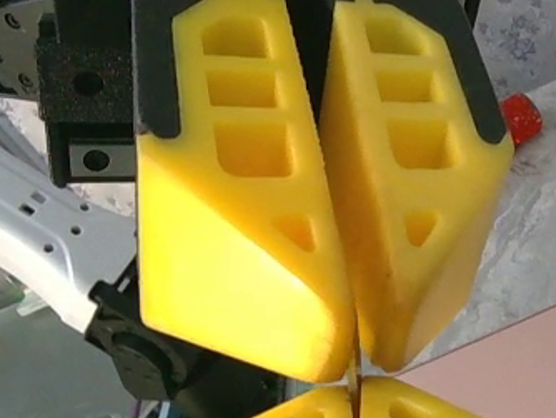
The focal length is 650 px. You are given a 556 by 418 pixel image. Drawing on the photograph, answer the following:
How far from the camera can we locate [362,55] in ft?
0.350

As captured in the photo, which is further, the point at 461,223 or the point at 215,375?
the point at 215,375

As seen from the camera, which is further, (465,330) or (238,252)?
(465,330)

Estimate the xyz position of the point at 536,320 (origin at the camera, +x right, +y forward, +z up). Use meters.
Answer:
(0.121, 0.295, -0.052)

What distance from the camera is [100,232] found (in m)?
0.405

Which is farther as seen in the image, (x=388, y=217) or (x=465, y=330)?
(x=465, y=330)

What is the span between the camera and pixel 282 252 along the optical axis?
8.2 cm

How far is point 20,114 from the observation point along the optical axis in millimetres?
671

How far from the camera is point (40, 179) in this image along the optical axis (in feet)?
1.333

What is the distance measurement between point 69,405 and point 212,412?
0.233 metres

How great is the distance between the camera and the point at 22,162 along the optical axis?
41.0cm

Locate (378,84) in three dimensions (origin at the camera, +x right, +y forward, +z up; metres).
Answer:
(0.017, 0.106, 0.021)

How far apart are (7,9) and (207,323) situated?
0.590 ft

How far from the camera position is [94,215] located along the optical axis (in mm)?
408

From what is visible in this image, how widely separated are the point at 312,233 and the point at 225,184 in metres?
0.013

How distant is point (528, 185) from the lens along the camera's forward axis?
1.641ft

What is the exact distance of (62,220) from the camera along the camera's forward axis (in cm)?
40.0

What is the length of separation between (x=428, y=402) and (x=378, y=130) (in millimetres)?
39

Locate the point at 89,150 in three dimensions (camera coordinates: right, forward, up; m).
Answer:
(-0.044, 0.158, 0.014)

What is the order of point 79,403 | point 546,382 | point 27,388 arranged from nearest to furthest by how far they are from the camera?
point 546,382 < point 79,403 < point 27,388

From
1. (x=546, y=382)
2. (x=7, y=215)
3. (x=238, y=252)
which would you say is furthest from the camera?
(x=7, y=215)

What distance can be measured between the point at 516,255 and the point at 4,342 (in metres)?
0.599

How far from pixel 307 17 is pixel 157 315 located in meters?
0.070
